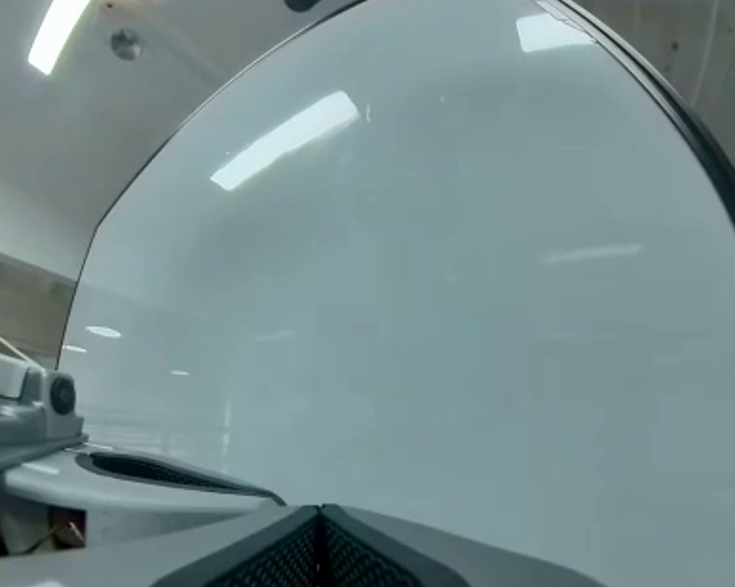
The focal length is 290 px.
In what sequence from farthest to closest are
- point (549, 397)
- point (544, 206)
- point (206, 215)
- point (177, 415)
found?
point (206, 215)
point (177, 415)
point (544, 206)
point (549, 397)

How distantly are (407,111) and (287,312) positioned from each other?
198mm

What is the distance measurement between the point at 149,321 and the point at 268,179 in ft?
0.814

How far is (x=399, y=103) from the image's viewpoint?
0.816ft

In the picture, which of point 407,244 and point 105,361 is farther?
point 105,361

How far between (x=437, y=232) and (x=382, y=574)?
0.587 feet

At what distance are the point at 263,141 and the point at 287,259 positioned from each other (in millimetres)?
190

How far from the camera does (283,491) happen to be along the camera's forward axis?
15.8 centimetres

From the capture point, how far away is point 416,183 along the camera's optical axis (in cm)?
21.2

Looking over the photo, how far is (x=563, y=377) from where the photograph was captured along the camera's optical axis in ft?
0.402

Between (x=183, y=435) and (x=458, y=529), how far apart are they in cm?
25.6

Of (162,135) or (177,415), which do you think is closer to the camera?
(177,415)

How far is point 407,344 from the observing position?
0.548 feet

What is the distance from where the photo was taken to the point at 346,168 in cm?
25.0

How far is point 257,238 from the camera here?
0.271m

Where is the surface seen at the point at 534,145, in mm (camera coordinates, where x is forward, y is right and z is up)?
(177, 108, 99)

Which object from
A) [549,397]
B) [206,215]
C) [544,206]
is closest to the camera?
[549,397]

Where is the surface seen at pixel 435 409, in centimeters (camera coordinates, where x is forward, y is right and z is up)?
(14.4, 3.8, -6.0)

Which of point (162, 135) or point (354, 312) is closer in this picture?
point (354, 312)

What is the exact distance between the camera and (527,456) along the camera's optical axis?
11.5cm

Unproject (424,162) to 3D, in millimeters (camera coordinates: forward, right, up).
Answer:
(215, 43, 97)

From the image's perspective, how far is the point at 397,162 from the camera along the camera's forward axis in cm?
22.7

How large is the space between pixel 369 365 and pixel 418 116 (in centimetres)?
20.5
